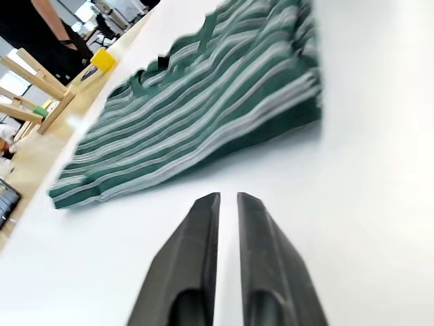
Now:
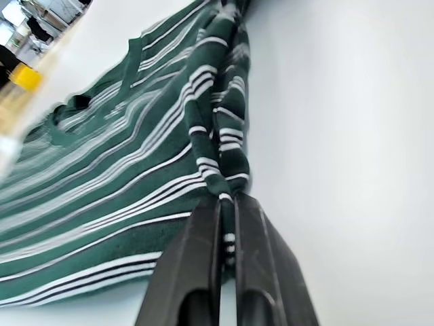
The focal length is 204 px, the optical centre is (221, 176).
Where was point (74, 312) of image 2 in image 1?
[158, 199]
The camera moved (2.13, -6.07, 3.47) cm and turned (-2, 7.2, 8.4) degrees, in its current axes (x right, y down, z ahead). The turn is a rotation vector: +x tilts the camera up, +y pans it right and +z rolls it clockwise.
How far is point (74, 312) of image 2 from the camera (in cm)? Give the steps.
In image 1: (158, 199)
Lens distortion: small
Without the rotation = (158, 199) rotated by (2, -7.2, -8.4) degrees = (133, 204)
Shift in y = 204 - 312 = -108 px
Pixels from centre = 204 - 176 = 28 px
Depth = (focal length · move down - pixels from centre · move ahead) / shift = (204 · (-6.07) - 28 · 3.47) / (-108) = (-1238.28 - 97.16) / (-108) = -1335.44 / (-108) = 12.4 cm
